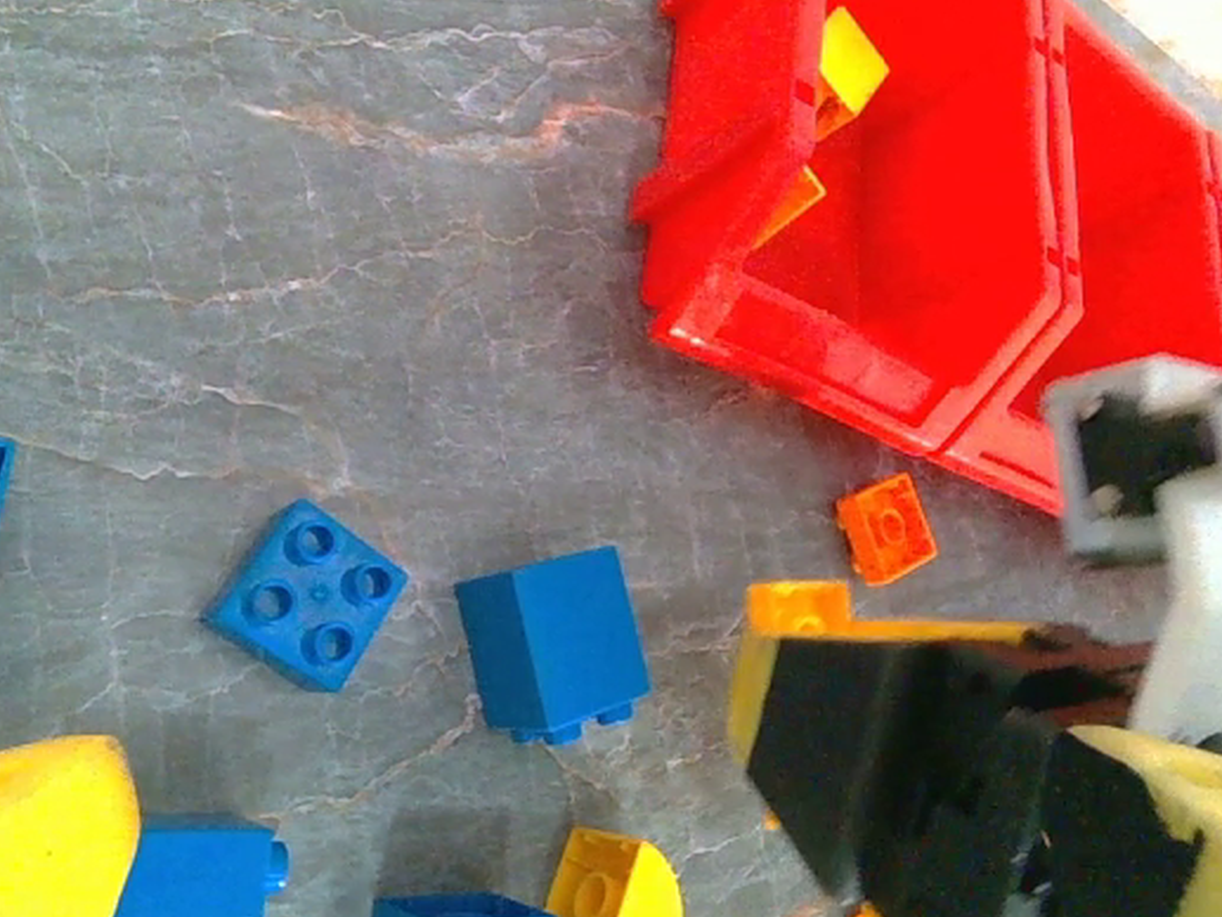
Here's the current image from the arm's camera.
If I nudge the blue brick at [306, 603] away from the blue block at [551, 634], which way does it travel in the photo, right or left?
Left.
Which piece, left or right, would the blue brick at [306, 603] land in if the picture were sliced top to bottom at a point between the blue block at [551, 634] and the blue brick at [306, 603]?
Left.
